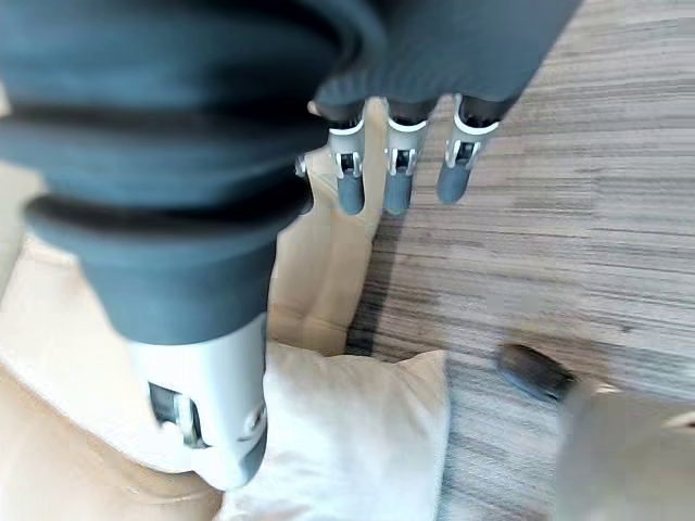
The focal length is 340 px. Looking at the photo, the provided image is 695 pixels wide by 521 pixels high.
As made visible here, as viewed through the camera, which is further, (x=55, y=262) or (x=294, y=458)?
(x=55, y=262)

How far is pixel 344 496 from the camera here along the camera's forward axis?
1.186 feet

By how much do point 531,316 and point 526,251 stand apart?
0.115 m

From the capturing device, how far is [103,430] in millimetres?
406

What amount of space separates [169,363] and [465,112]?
0.389ft

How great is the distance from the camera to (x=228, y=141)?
0.157 feet

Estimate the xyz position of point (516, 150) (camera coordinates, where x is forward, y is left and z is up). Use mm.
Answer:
(652, -347, 238)

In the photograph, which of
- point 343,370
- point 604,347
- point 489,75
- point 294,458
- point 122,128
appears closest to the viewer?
point 122,128

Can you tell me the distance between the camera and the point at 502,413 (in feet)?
1.858

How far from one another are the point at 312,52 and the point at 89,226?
0.138ft

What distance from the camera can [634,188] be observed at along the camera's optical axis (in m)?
0.558

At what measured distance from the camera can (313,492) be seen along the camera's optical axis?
347mm

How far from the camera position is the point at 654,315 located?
513 millimetres

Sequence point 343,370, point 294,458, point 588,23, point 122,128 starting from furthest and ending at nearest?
1. point 588,23
2. point 343,370
3. point 294,458
4. point 122,128

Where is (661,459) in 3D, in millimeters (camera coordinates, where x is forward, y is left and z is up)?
(232, -226, -126)

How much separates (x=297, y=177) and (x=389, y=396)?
42.7 cm

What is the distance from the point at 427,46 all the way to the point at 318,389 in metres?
0.349

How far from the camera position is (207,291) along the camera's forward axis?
61mm

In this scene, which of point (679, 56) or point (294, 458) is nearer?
point (294, 458)

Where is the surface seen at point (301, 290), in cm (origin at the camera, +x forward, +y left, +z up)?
(47.7, 4.4, -2.0)

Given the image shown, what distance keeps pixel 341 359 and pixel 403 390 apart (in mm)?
109

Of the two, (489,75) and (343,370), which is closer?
(489,75)

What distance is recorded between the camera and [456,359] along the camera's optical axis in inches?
24.20
